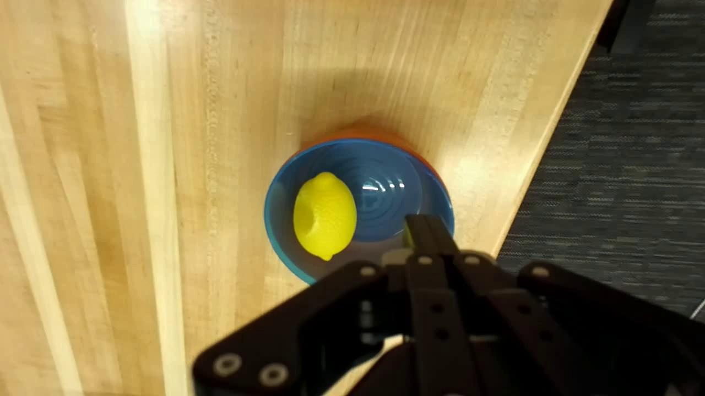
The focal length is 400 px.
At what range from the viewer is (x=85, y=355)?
455 millimetres

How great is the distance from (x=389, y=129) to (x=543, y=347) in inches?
8.26

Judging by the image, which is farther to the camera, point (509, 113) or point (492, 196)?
point (492, 196)

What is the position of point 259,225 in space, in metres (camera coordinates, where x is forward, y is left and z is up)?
(0.334, 0.077, -0.023)

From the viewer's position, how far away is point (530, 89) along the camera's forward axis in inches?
9.90

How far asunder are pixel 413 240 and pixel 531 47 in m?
0.17

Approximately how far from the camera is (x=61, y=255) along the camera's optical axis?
0.39 metres

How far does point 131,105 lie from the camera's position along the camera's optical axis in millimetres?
298

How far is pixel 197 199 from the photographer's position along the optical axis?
0.33 m

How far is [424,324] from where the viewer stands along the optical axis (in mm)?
90

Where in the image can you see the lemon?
(325, 216)

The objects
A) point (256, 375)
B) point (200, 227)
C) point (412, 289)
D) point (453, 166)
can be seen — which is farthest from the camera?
point (200, 227)

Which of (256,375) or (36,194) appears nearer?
(256,375)

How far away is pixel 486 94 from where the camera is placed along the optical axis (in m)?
0.26

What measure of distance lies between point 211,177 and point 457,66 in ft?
0.66

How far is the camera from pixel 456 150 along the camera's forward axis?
27.8 centimetres

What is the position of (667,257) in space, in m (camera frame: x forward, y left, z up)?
(1.433, -1.114, -0.212)

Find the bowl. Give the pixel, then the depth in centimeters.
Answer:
[380, 187], 28.9 centimeters

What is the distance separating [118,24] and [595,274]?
1684mm
